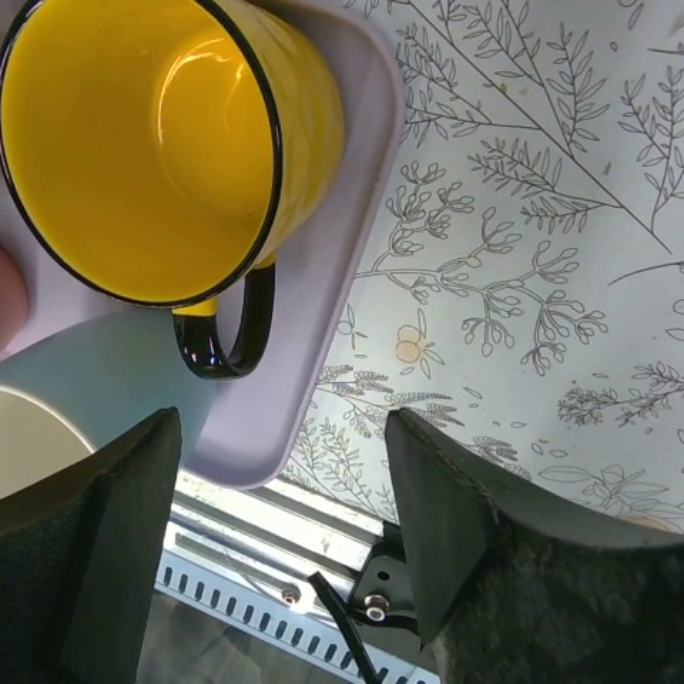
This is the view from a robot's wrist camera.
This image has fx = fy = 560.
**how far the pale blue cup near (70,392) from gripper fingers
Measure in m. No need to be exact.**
About 0.08 m straight-line.

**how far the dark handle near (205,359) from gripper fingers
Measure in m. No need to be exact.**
About 0.04 m straight-line.

